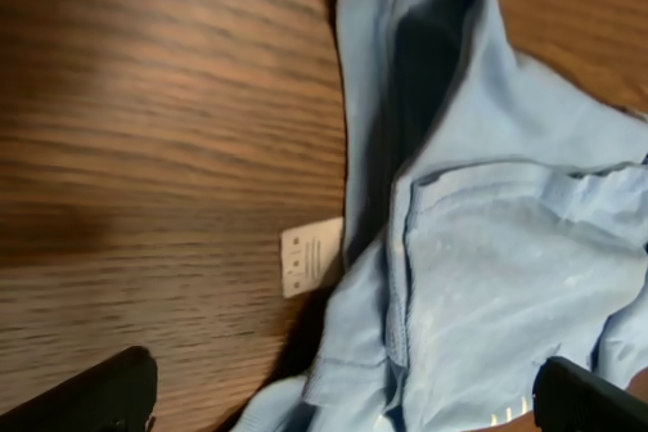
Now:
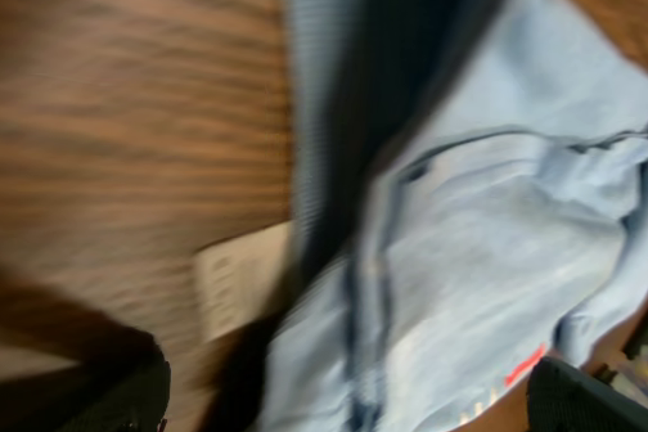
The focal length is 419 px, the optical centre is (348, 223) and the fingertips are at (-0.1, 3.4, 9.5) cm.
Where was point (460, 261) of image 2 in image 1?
[469, 254]
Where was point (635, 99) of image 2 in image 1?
[619, 136]
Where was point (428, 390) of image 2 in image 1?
[453, 373]
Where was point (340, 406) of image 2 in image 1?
[378, 365]
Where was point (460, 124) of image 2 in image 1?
[467, 152]
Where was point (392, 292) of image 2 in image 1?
[412, 266]
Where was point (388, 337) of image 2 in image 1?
[411, 304]
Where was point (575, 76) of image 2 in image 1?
[557, 117]
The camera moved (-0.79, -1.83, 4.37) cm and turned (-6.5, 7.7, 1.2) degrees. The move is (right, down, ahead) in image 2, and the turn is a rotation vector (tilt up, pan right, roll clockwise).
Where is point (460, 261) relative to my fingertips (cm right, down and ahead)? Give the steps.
Same point in image 1: (469, 254)
Lens distortion: small
With the camera's turn undone = (469, 254) rotated by (6.5, -7.7, -1.2) degrees = (410, 204)
Shift in y = 204 - 261 = -57 px
Pixels from centre = 204 - 223 = -19 px
Depth = (focal length × move down - pixels from centre × move ahead) / shift = (419 × (-1.83) - (-19) × 4.37) / (-57) = (-766.77 - (-83.03)) / (-57) = -683.74 / (-57) = 12.0 cm
Right of the camera = (x - centre x) × depth / focal length = (460 - 348) × 12.0 / 419 = 3.2 cm
Down from the camera = (y - centre y) × depth / focal length = (261 - 223) × 12.0 / 419 = 1.1 cm
From the fingertips = (right, down, depth) - fingertips = (3.2, 1.1, 12.0) - (-0.1, 3.4, 9.5) = (3.3, -2.3, 2.5) cm
Between the fingers? no
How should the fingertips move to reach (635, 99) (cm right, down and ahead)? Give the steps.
Same point in image 1: (619, 136)
Lens distortion: small
With the camera's turn undone = (619, 136) rotated by (6.5, -7.7, -1.2) degrees = (549, 88)
Shift in x = 549 - 635 = -86 px
Pixels from centre = 549 - 348 = 201 px
Depth = (focal length × move right - pixels from centre × move ahead) / shift = (419 × (-0.79) - 201 × 4.37) / (-86) = (-331.01 - 878.37) / (-86) = -1209.38 / (-86) = 14.1 cm
Right of the camera = (x - centre x) × depth / focal length = (635 - 348) × 14.1 / 419 = 9.7 cm
Down from the camera = (y - centre y) × depth / focal length = (99 - 223) × 14.1 / 419 = -4.2 cm
From the fingertips = (right, down, depth) - fingertips = (9.7, -4.2, 14.1) - (-0.1, 3.4, 9.5) = (9.8, -7.6, 4.6) cm
Between the fingers? no
